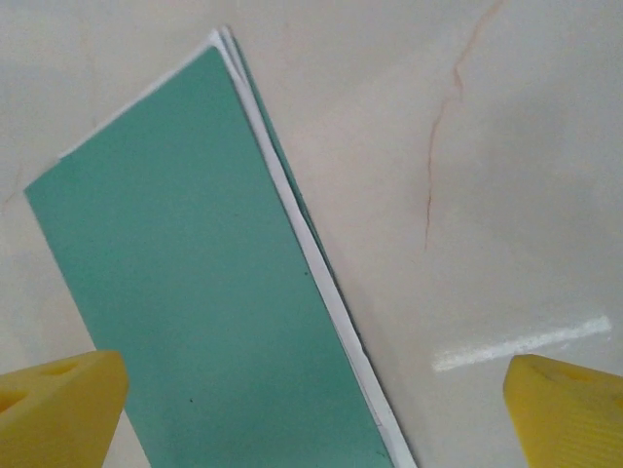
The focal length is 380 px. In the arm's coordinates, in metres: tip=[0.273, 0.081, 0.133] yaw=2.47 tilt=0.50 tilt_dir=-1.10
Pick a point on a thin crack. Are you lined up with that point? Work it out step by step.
Thin crack: pixel (430, 160)
Where the gripper would land: (418, 246)
Gap right in the picture ≈ 0.003 m
Gap up in the picture ≈ 0.043 m
Picture right, in the arm's axes = (cos(yaw), sin(yaw)) = (cos(2.47), sin(2.47)) = (-0.783, 0.622)
Picture up, in the arm's axes = (-sin(yaw), cos(yaw)) = (-0.622, -0.783)
Move = gap right * picture right + gap up * picture up = 0.003 * (-0.783, 0.622) + 0.043 * (-0.622, -0.783) = (-0.029, -0.032) m
Target = tip + move = (0.273, 0.081) + (-0.029, -0.032) = (0.244, 0.049) m
Distance to move = sqrt((-0.029)^2 + (-0.032)^2) = 0.043 m
Lined up (within 0.02 m)? 0.043 >= 0.02, so no
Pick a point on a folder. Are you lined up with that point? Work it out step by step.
Folder: pixel (186, 293)
Where the gripper would land: (418, 246)
Gap right in the picture ≈ -0.167 m
Gap up in the picture ≈ -0.063 m
Picture right, in the arm's axes = (cos(yaw), sin(yaw)) = (cos(2.47), sin(2.47)) = (-0.783, 0.622)
Picture up, in the arm's axes = (-sin(yaw), cos(yaw)) = (-0.622, -0.783)
Move = gap right * picture right + gap up * picture up = -0.167 * (-0.783, 0.622) + (-0.063) * (-0.622, -0.783) = (0.170, -0.055) m
Target = tip + move = (0.273, 0.081) + (0.170, -0.055) = (0.443, 0.026) m
Distance to move = sqrt(0.170^2 + (-0.055)^2) = 0.179 m
Lined up (within 0.02 m)? 0.179 >= 0.02, so no
